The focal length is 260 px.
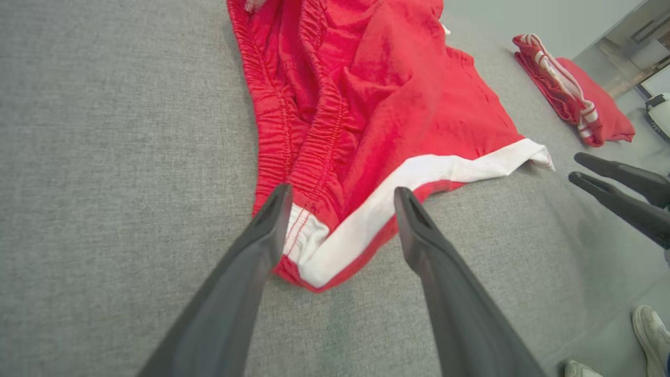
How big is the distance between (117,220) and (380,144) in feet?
0.412

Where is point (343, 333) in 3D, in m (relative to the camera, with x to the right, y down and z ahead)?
(0.005, 0.073, 0.120)

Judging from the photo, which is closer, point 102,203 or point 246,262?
point 246,262

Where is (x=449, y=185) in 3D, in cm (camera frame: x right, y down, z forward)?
(7.7, 0.4, 16.9)

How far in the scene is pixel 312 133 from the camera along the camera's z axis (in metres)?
0.137

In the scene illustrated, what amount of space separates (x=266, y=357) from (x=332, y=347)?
0.030m

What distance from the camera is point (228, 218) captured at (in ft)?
0.398

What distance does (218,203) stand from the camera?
0.122 meters

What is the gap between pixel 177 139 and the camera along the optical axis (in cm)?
12.8

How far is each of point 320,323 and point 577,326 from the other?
0.210 m

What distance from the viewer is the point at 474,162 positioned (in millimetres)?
185

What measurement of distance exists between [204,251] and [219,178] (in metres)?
0.036

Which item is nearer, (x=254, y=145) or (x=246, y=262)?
(x=246, y=262)

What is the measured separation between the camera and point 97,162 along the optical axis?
11.0cm

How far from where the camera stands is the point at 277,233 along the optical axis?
8.4cm

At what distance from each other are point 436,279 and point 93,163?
0.475 ft

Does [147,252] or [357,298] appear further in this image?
[357,298]

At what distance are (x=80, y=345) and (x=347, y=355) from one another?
106mm

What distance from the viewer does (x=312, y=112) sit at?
149mm

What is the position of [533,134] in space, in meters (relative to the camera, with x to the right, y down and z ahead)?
(0.214, -0.048, 0.267)

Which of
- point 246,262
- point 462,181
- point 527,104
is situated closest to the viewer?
point 246,262

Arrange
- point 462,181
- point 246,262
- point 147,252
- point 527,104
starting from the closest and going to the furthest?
point 246,262
point 147,252
point 462,181
point 527,104

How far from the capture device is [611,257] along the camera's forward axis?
0.241 meters
